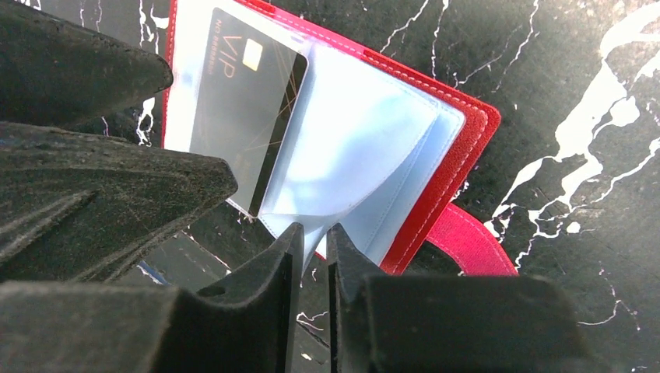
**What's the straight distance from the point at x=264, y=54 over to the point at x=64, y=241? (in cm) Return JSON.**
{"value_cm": 10.2}

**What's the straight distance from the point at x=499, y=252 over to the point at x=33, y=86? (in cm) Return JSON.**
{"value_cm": 18.5}

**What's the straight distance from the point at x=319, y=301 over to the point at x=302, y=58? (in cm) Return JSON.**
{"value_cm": 13.7}

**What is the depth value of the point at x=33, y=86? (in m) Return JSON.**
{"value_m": 0.116}

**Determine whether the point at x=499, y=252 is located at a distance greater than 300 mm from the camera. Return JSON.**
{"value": false}

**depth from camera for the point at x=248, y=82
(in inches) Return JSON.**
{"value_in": 6.0}

